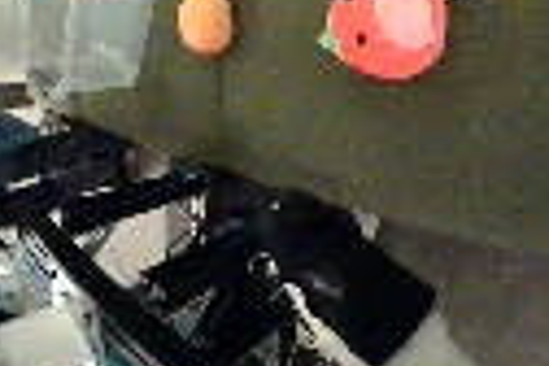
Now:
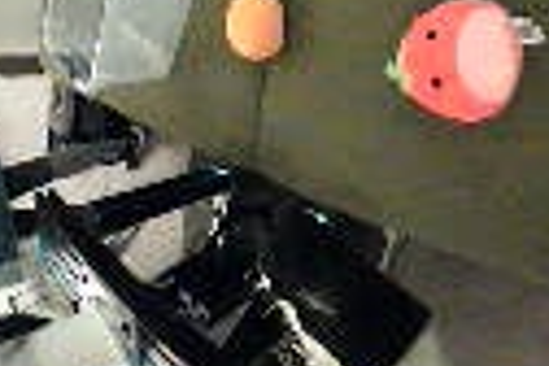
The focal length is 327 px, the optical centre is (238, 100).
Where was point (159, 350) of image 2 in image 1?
[127, 346]
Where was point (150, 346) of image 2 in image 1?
[116, 340]
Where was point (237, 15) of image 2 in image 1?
[187, 13]
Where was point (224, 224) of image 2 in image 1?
[202, 227]
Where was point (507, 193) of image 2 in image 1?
[467, 157]
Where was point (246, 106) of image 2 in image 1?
[203, 102]
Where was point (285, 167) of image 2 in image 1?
[243, 157]
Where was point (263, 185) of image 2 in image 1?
[235, 184]
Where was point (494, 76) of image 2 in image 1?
[419, 28]
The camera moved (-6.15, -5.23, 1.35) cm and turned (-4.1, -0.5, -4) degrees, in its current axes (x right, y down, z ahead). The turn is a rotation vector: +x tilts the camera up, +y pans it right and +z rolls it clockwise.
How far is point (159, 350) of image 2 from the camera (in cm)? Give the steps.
In image 1: (127, 346)
Lens distortion: too large to triangulate
Depth by eye ≈ 33.8 cm
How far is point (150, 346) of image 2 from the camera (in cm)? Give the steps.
In image 1: (116, 340)
Lens distortion: too large to triangulate
Depth by eye ≈ 34.7 cm
